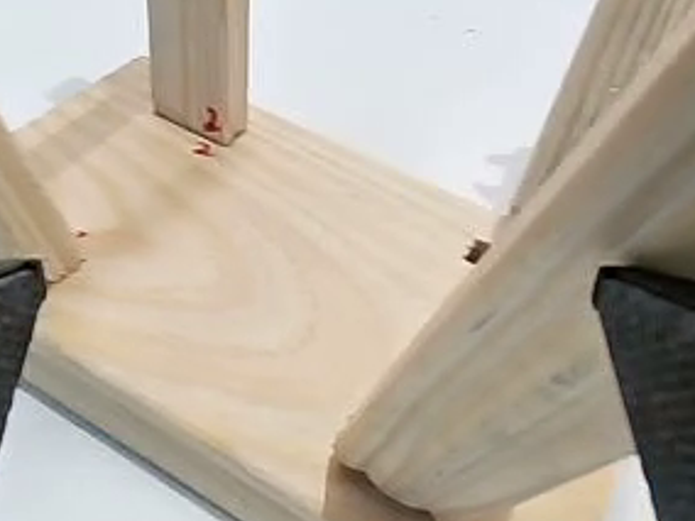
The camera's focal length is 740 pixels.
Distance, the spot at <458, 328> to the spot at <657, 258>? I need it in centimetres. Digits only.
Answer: 4.1
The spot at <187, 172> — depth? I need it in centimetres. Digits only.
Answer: 24.9
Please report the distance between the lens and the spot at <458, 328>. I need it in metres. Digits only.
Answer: 0.128
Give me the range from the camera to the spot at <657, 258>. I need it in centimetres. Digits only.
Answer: 9.4
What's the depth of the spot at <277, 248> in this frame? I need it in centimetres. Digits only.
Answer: 22.7
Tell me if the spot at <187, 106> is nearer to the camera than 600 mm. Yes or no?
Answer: yes
